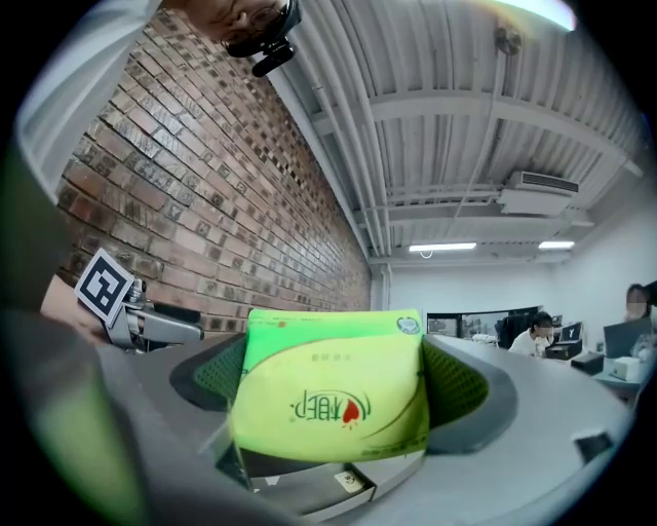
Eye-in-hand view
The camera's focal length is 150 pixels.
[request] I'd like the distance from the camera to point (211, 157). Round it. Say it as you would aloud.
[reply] forty-four centimetres
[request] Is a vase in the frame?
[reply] no
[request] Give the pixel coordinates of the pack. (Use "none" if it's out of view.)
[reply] (332, 382)
